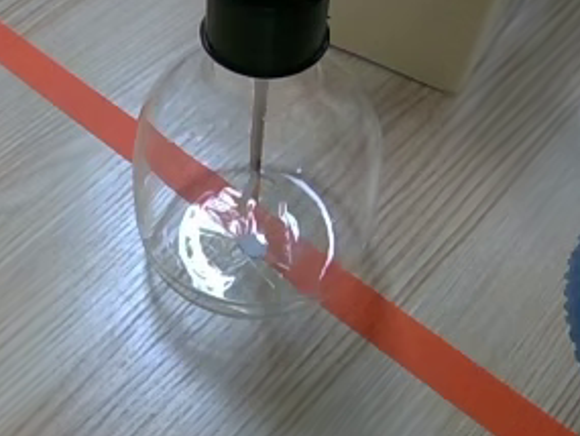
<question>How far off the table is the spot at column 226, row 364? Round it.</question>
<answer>0.00 metres</answer>
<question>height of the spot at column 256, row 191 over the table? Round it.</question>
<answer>0.07 metres</answer>
